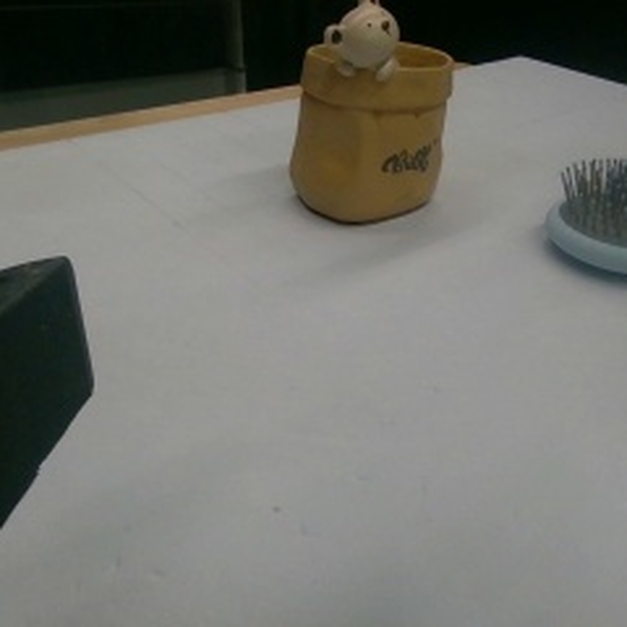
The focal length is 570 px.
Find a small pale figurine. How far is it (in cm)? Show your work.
Location: (364, 37)
Opposite edges: (325, 40), (398, 40)
Span in pixels = 398 − 325 = 73 px
True span ≈ 3.2 cm
Depth = focal length × true span ÷ span in pixels = 570 × 3.2 ÷ 73 = 25.0 cm
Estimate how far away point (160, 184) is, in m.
0.331
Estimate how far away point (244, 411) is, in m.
0.186
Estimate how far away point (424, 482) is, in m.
0.168
